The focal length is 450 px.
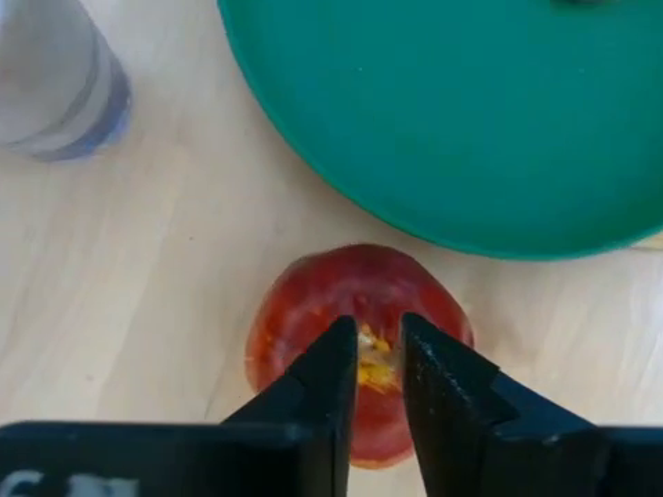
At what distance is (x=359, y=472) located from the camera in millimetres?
221

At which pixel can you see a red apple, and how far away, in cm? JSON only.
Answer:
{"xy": [379, 293], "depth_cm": 14.6}

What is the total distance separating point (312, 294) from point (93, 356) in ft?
0.427

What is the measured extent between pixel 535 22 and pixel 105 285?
0.248m

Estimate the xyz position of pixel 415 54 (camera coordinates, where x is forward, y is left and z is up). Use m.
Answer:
(0.218, -0.041, 0.095)

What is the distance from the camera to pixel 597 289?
23.7cm

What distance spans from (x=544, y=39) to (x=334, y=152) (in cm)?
12.7

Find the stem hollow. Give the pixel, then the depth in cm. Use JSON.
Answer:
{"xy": [373, 372], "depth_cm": 13.8}

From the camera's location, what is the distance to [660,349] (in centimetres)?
24.0

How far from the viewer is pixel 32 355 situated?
20.7cm

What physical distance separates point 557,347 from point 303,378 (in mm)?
207

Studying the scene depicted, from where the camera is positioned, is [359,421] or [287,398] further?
[359,421]

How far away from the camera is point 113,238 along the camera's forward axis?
21.3 centimetres

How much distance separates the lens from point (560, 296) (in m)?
0.235

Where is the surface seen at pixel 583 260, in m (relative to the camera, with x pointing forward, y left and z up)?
(0.237, -0.135, -0.006)

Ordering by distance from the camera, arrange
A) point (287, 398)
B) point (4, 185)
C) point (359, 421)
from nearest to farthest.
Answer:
point (287, 398) → point (359, 421) → point (4, 185)

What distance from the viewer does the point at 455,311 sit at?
156mm

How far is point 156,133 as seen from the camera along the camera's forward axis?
8.54 inches

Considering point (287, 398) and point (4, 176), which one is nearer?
point (287, 398)
